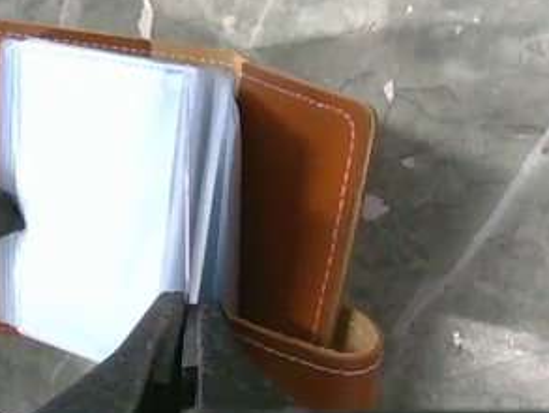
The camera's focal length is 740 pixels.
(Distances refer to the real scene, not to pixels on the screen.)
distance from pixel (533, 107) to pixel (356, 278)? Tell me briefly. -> Estimated: 6.0 cm.
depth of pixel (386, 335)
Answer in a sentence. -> I'd say 18.8 cm.
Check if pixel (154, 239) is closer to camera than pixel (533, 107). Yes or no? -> no
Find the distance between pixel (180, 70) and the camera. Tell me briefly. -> About 16.7 cm.
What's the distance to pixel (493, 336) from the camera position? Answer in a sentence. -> That's 17.2 cm.
